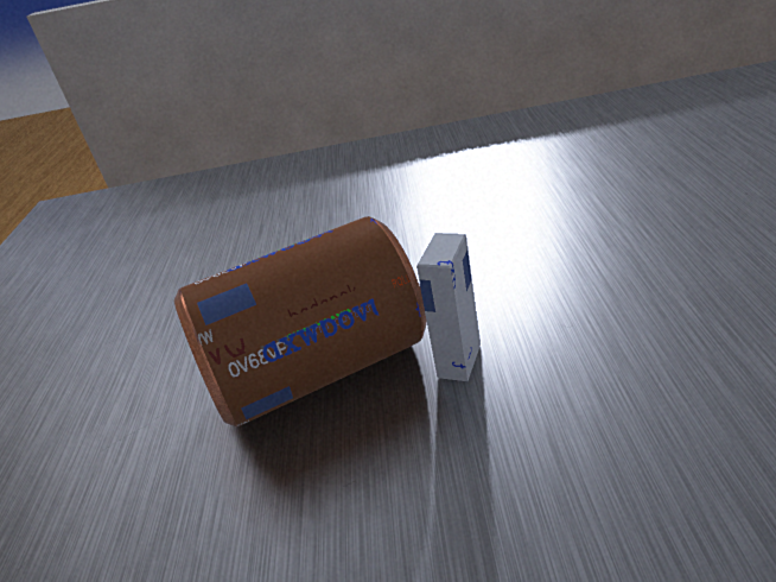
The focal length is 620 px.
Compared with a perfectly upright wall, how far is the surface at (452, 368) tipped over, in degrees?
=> 0°
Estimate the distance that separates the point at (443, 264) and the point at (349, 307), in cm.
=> 5.0 cm
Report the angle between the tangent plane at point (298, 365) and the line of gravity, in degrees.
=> 3°
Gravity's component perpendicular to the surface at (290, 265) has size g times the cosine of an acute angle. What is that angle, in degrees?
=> 10°
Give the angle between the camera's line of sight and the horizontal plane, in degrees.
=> 35°
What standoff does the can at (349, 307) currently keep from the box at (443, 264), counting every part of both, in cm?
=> 0.5 cm
